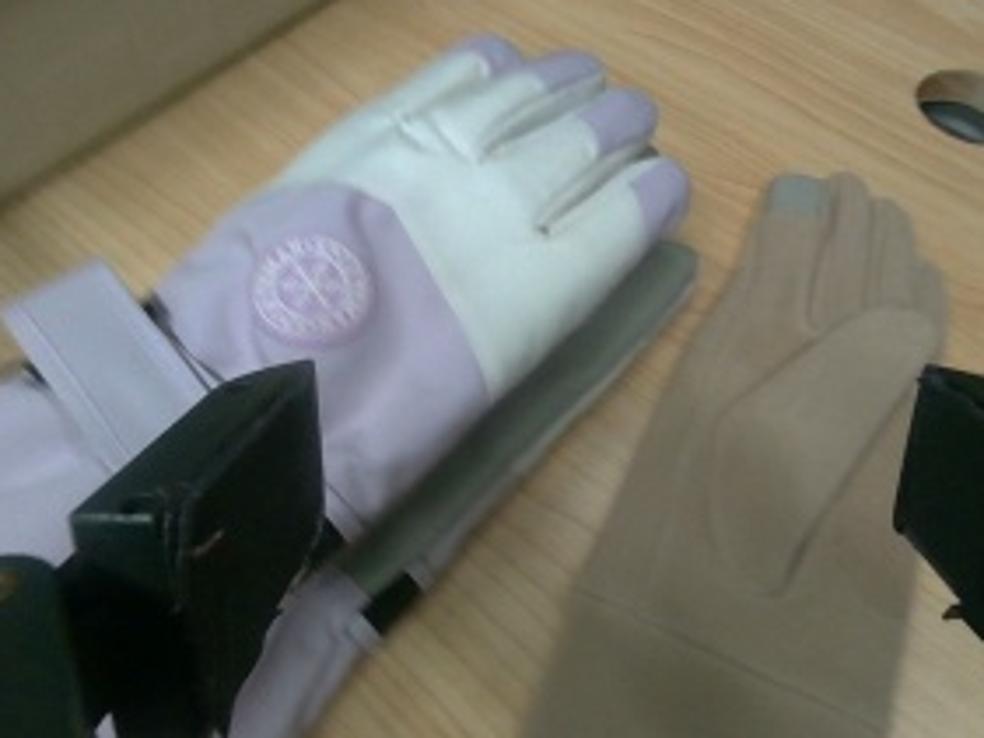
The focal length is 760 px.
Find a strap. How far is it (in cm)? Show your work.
Location: (120, 375)
Edges: (57, 393), (147, 316)
Size in pixels = sqrt((147 - 57)^2 + (393 - 316)^2) = 118 px
True size: about 2.6 cm
Distance = focal length * true size / size in pixels = 760 * 2.6 / 118 = 16.7 cm
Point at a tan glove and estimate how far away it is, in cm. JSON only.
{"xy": [775, 480], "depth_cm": 23.8}
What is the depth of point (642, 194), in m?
0.22
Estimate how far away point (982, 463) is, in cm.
8.0
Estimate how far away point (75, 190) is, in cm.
29.8
